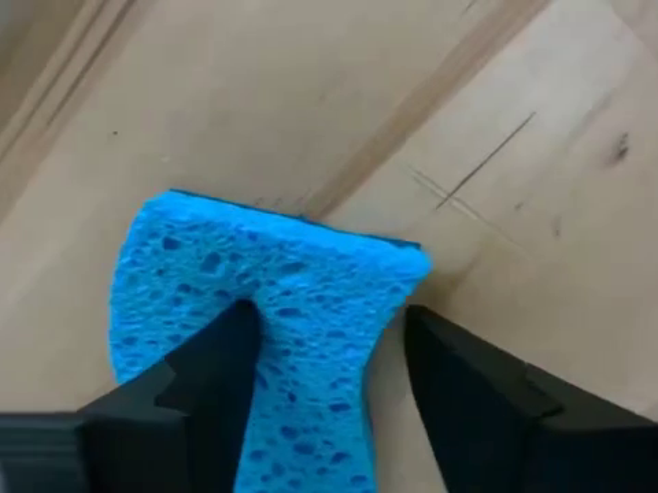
For the blue sponge at (x=262, y=336), what's the left/right correction for the gripper? I need it in centimetres.
1.8 centimetres left

